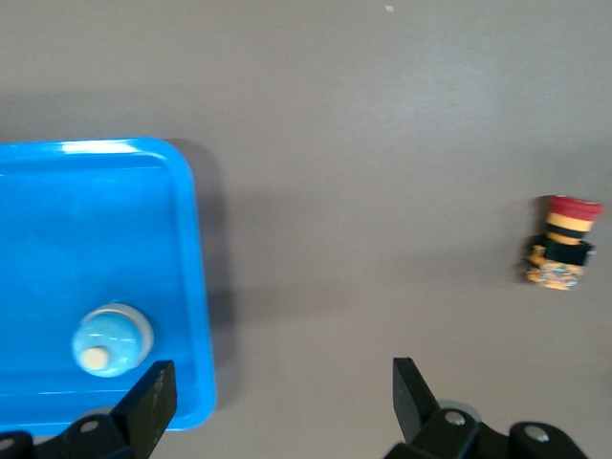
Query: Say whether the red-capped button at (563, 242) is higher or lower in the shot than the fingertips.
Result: higher
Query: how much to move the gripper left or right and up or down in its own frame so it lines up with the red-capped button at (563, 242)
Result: 22.6cm right / 3.3cm up
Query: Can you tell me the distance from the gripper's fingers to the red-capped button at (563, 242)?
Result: 27.1cm
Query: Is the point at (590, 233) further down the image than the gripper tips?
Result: no
